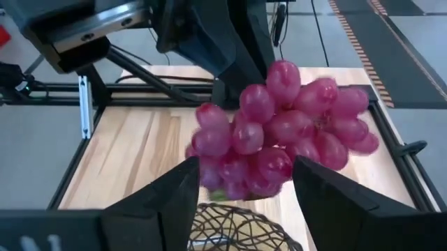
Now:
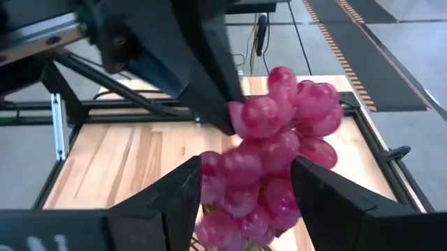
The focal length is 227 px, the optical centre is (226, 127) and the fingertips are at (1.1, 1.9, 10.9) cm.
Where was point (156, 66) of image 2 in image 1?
[203, 47]
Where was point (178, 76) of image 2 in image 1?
[225, 55]
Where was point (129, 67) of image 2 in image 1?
[179, 47]
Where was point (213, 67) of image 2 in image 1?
[254, 49]
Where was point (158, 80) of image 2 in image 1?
[203, 59]
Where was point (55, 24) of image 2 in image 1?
[128, 8]
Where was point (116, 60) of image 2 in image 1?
[171, 40]
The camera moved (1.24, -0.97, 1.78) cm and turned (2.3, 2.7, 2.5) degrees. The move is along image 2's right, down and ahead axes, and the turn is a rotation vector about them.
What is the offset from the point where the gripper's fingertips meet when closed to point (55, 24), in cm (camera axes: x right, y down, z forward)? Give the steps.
Same point in image 1: (128, 8)
Lens distortion: small
Corrected for the turn = (128, 8) rotated by (-2.3, -2.7, -2.5) degrees = (112, 22)
Shift in x = 112 − 55 = 57 px
Pixels from centre = 112 − 226 = -114 px
Depth = (focal length × move right − pixels from centre × move ahead) / shift = (227 × 1.24 − (-114) × 1.78) / 57 = (281.48 − (-202.92)) / 57 = 484.4 / 57 = 8.5 cm
Right of the camera = (x − centre x) × depth / focal length = (55 − 226) × 8.5 / 227 = -6.4 cm
Down from the camera = (y − centre y) × depth / focal length = (24 − 127) × 8.5 / 227 = -3.9 cm
From the fingertips = (right, down, depth) − fingertips = (-6.4, -3.9, 8.5) − (1.1, 1.9, 10.9) = (-7.5, -5.8, -2.4) cm
Would the fingertips close on that exact spot? no
